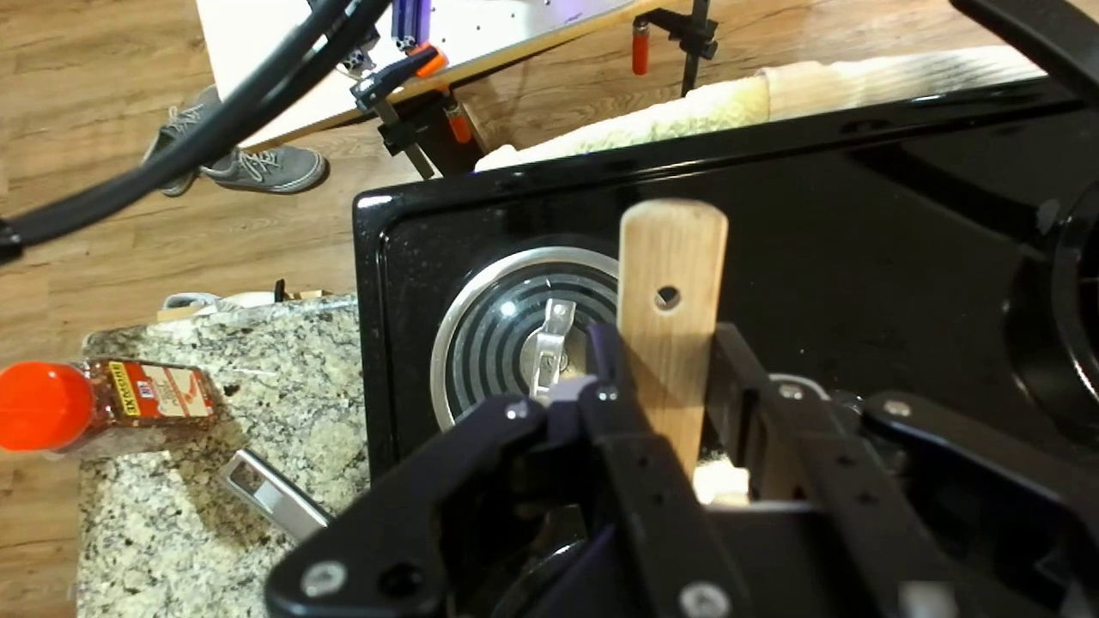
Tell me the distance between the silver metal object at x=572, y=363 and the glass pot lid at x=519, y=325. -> About 4.6 cm.
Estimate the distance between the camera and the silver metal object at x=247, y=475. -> The silver metal object at x=247, y=475 sits about 33.9 cm away.
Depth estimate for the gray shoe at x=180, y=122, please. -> That's 137.6 cm.
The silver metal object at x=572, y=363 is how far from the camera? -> The camera is 42.7 cm from the silver metal object at x=572, y=363.
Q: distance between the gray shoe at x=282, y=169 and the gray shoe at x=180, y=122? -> Around 24.0 cm, point to point.
